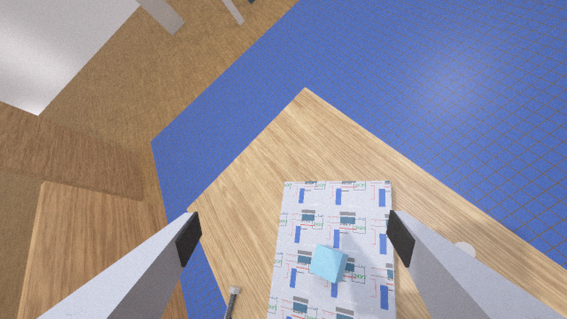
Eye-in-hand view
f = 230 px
In this wrist-cam shot, is the point at (264, 312) right of the fingers?
A) No B) Yes
A

Approach-axis distance from fingertips to the cube, please.
A) 0.034 meters B) 0.103 meters C) 0.049 meters D) 0.071 meters
B

I need the offset from my fingertips to the book along my own left/right, up/down and forward/back axes.
A) left by 0.071 meters / up by 0.124 meters / forward by 0.146 meters B) right by 0.071 meters / down by 0.124 meters / forward by 0.146 meters C) left by 0.071 meters / down by 0.124 meters / forward by 0.146 meters D) right by 0.071 meters / up by 0.124 meters / forward by 0.146 meters
B

Does the end effector need a leftward or rightward shift to align with the bolt?
A) right B) left
B

Determine the lateral and vertical displacement of the end effector required to align it with the cube in the tool frame.
A) left by 0.044 meters / up by 0.135 meters B) left by 0.044 meters / down by 0.135 meters C) right by 0.044 meters / down by 0.135 meters D) right by 0.044 meters / up by 0.135 meters
C

Where is the bolt vertically relative to where my hand is pointing, in the wrist camera image?
A) down by 0.261 meters B) up by 0.261 meters
A

Along the gripper's pointing direction, how far is the fingertip plane from the point at (429, 72)?
A) 0.167 meters B) 0.290 meters
B

